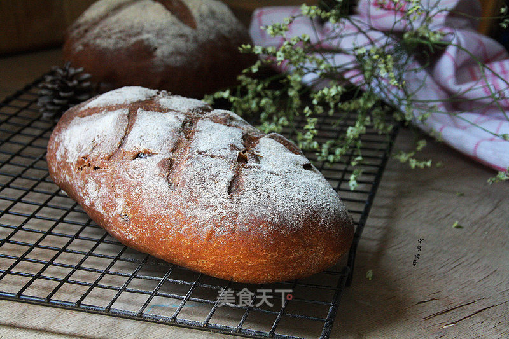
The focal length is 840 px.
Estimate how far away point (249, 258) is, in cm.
52.6
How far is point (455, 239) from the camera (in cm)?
61.9
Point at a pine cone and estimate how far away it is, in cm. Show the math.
Location: (63, 90)
Endpoints: (39, 109), (87, 73)
Size in the image = √((87 - 39)² + (109 - 73)²) = 60 px
Physical size ≈ 5.3 cm
Distance = focal length × physical size / size in the image = 840 × 5.3 / 60 = 74.2 cm
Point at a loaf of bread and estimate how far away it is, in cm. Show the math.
Location: (197, 186)
Endpoints: (55, 130), (347, 247)
Size in the image = √((347 - 55)² + (247 - 130)²) = 315 px
Physical size ≈ 20.9 cm
Distance = focal length × physical size / size in the image = 840 × 20.9 / 315 = 55.7 cm
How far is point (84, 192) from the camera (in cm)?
58.4
